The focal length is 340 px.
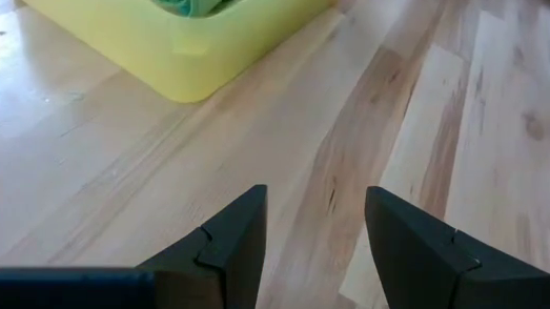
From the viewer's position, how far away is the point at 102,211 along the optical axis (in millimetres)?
159

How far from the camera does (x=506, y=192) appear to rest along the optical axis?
0.226 metres

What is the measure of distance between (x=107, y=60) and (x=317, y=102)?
137mm

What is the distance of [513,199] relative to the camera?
8.83 inches

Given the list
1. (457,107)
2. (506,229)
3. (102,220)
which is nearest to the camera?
(102,220)

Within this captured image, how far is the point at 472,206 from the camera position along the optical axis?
0.695 ft

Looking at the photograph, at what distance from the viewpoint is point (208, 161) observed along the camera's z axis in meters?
0.187

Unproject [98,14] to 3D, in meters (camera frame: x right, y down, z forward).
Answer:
(-0.097, -0.077, 0.189)

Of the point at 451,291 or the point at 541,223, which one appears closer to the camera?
the point at 451,291

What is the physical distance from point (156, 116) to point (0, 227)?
0.283 ft

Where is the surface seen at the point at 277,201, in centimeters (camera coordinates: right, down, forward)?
(0.1, 2.5, 18.3)

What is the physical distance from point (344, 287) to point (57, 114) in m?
0.172

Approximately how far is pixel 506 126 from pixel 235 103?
8.86 inches

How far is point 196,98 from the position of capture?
8.27 inches

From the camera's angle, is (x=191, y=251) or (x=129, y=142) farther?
(x=129, y=142)

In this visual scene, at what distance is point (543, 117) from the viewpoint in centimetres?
29.4

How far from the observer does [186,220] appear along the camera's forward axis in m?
0.165

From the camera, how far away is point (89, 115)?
187 mm

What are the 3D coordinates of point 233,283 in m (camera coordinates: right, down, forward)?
(-0.008, 0.024, 0.065)

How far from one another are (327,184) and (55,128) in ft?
0.483

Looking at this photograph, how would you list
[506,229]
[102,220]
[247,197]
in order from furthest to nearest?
[506,229] > [102,220] > [247,197]

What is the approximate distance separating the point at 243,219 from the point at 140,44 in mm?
147
